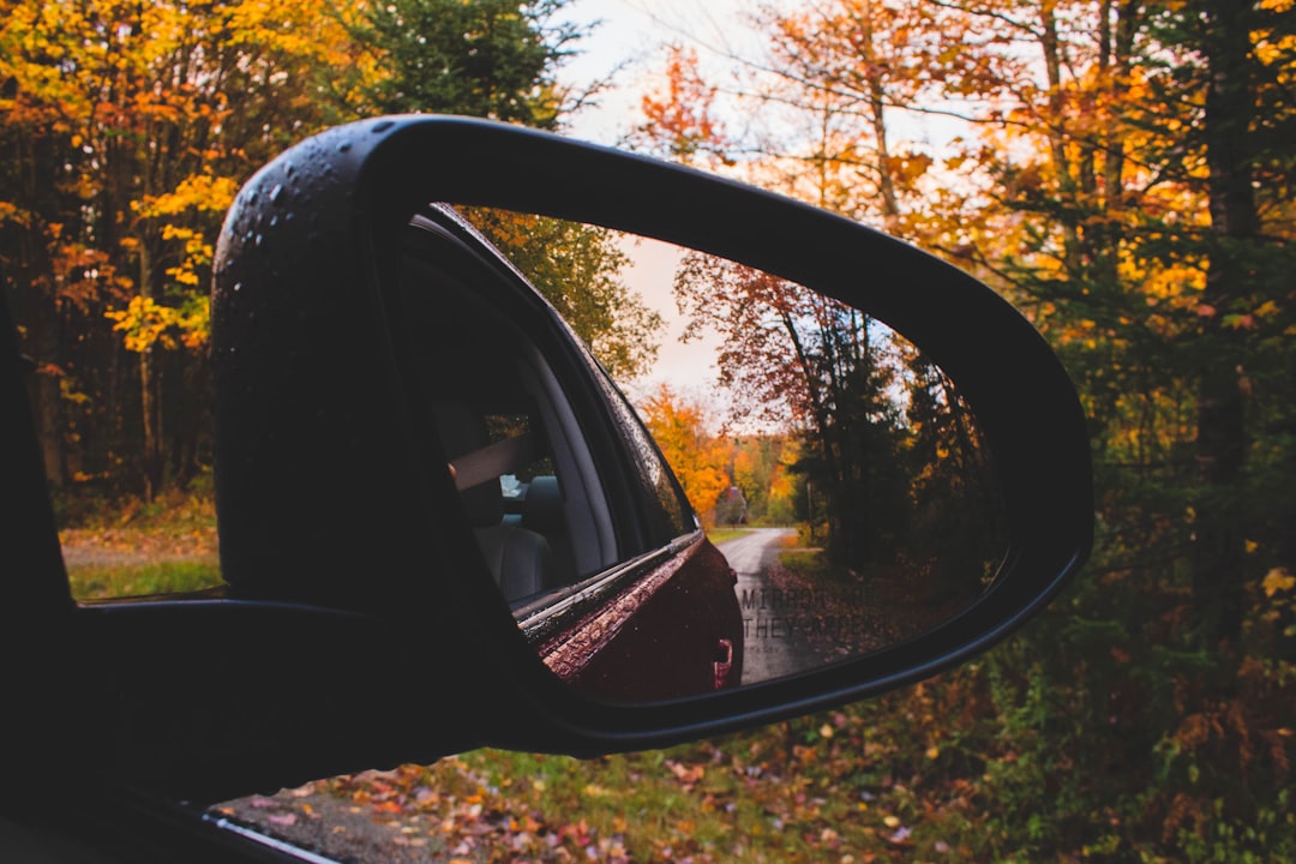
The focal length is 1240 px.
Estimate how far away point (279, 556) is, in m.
0.31
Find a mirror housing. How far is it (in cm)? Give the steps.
Position in the image: (369, 466)
Opposite edges: (213, 355), (1087, 478)
Span in pixels = √((1087 − 213)² + (478 − 355)²) = 883 px
True span ≈ 23.0 cm
Depth = focal length × true span / span in pixels = 1240 × 23.0 / 883 = 32.3 cm
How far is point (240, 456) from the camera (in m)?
0.32
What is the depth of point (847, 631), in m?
0.45
